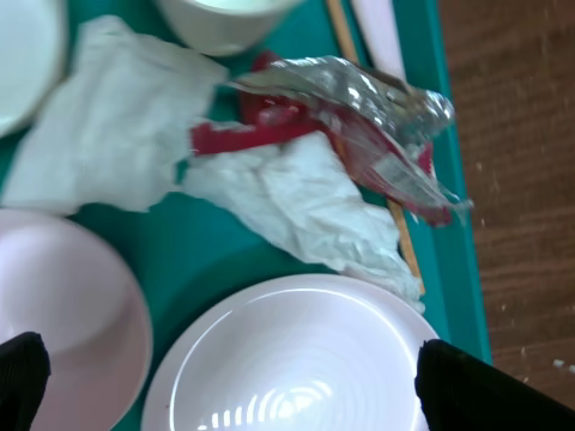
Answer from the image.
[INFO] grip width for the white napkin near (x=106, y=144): 6 centimetres
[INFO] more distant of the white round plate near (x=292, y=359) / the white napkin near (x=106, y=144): the white round plate
